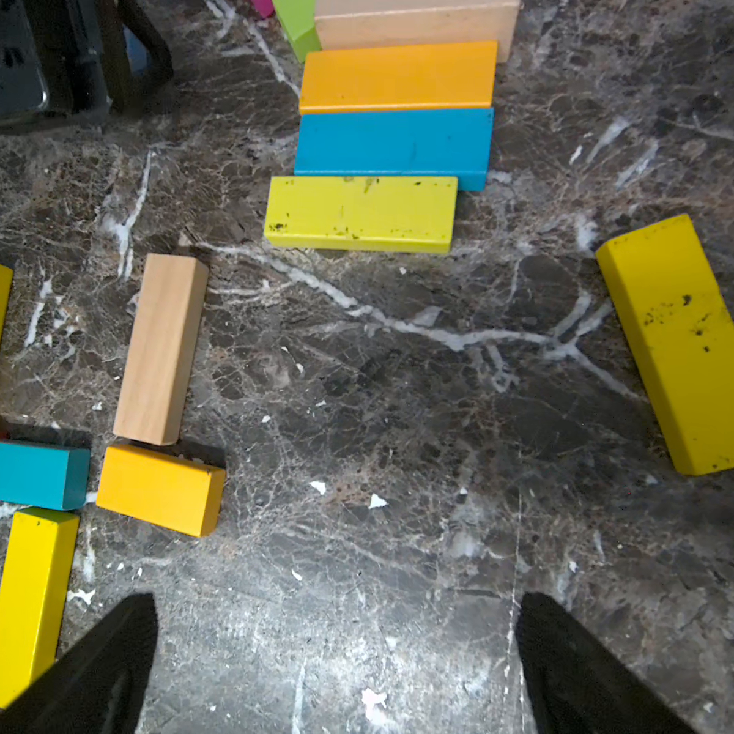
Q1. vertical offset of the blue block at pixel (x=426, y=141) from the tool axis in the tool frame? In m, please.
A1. Up: 0.094 meters.

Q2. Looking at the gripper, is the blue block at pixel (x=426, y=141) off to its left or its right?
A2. Right.

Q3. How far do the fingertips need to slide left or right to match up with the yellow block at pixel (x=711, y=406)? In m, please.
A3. Right: 0.141 meters.

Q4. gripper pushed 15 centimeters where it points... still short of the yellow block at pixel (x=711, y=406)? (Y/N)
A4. N.

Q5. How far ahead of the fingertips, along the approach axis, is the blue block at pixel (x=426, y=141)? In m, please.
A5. 0.153 meters.

